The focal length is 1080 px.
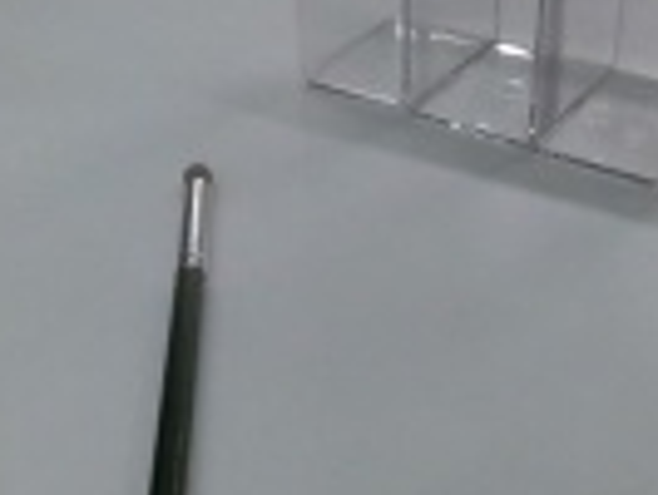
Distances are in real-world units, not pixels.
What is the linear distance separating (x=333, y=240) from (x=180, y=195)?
0.050m

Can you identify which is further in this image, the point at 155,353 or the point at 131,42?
the point at 131,42

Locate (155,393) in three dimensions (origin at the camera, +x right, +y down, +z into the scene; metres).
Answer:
(-0.040, 0.033, 0.241)

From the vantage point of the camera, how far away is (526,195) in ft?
0.985

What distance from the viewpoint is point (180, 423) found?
0.743 feet

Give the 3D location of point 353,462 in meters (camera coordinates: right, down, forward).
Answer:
(0.005, 0.045, 0.223)

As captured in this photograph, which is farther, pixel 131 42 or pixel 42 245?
pixel 131 42

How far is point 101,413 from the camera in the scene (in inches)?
9.31

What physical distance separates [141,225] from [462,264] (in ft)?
0.290

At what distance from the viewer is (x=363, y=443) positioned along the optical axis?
0.227 meters

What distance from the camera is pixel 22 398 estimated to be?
24.1 cm

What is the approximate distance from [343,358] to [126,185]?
0.323ft

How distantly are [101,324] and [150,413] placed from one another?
0.034 metres

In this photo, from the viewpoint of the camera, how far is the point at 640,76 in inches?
11.17

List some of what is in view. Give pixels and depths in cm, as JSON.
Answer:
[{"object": "loose brush", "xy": [175, 408], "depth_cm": 23.0}]

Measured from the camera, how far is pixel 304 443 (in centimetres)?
22.8

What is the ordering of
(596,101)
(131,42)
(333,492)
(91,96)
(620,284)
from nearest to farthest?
1. (333,492)
2. (620,284)
3. (596,101)
4. (91,96)
5. (131,42)

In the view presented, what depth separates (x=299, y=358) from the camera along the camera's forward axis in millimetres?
249
